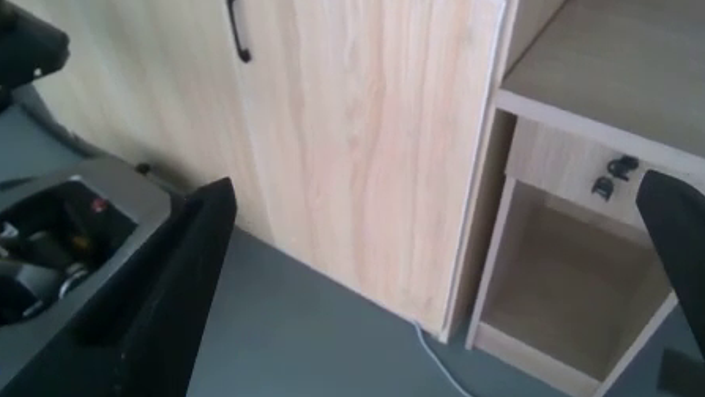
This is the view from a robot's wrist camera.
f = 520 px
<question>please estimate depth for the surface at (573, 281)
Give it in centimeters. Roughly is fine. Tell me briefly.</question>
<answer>The distance from the camera to the surface at (573, 281) is 111 centimeters.</answer>
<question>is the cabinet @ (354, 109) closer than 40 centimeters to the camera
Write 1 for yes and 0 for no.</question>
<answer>0</answer>
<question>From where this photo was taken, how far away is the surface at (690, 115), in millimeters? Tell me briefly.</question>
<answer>The surface at (690, 115) lies at roughly 601 millimeters from the camera.</answer>
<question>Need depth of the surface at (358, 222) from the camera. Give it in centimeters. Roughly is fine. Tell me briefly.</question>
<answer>The surface at (358, 222) sits 100 centimeters from the camera.</answer>
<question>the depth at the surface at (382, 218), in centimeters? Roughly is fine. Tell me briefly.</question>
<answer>The surface at (382, 218) sits 95 centimeters from the camera.</answer>
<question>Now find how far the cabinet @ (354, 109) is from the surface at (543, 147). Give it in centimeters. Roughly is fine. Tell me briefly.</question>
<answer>As the crow flies, the surface at (543, 147) to the cabinet @ (354, 109) is 29 centimeters.</answer>
